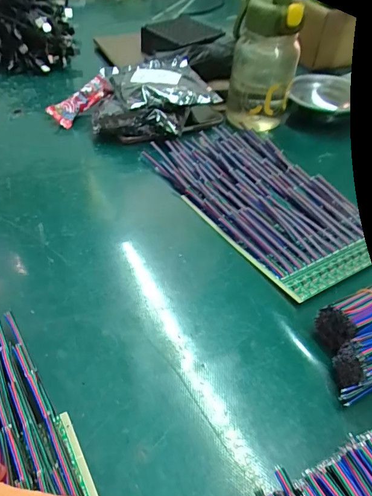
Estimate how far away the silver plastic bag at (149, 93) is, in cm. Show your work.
Opposite edges: (91, 122), (222, 100)
True size: about 20.1 cm
Size in the image = sqrt((222 - 91)^2 + (122 - 100)^2) = 133 px
Focal length: about 370 px
Depth = focal length * true size / size in the image = 370 * 20.1 / 133 = 55.9 cm
